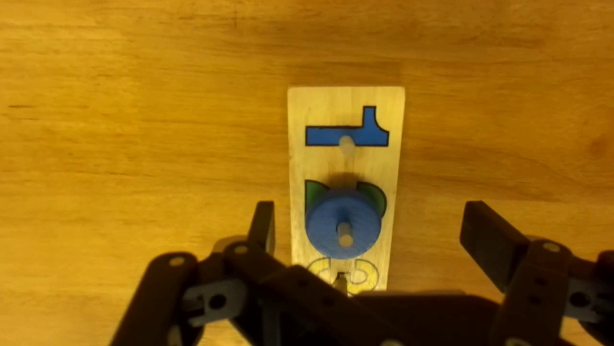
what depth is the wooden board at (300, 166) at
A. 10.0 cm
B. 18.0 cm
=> B
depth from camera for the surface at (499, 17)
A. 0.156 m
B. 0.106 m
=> A
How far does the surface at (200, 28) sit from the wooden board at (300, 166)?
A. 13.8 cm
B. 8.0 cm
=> B
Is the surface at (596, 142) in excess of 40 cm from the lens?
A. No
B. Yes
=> A
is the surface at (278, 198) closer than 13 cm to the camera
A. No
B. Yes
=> A
